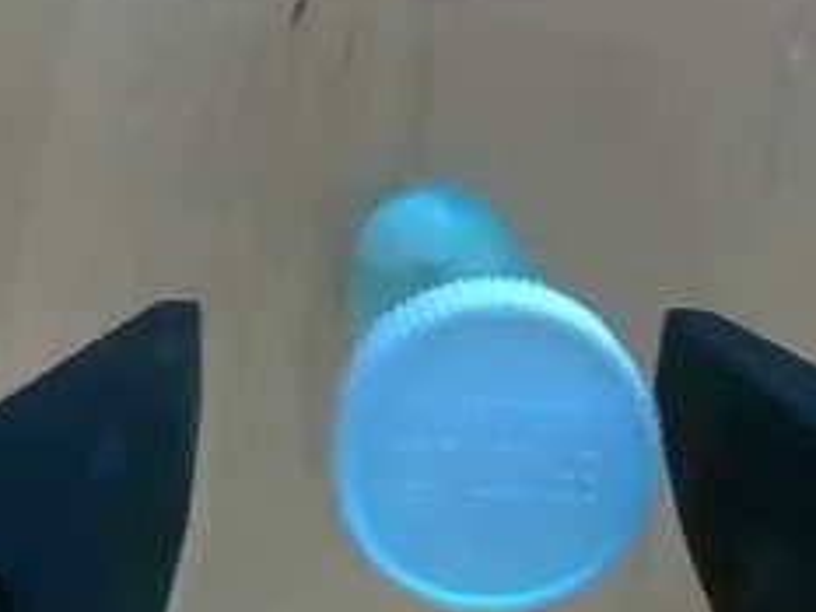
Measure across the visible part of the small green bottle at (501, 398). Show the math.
Physical size ≈ 2.4 cm
Endpoints: (337, 398), (649, 398)
Apparent size = 649 - 337 = 312 px
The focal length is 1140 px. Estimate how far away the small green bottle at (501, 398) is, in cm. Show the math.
Distance from the camera = focal length * physical size / apparent size = 1140 * 2.4 / 312 = 8.8 cm
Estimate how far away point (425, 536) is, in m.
0.088
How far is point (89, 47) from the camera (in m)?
0.143
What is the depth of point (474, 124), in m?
0.144
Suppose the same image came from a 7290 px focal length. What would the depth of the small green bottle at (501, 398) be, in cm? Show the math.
Distance from the camera = focal length * physical size / apparent size = 7290 * 2.4 / 312 = 56.1 cm
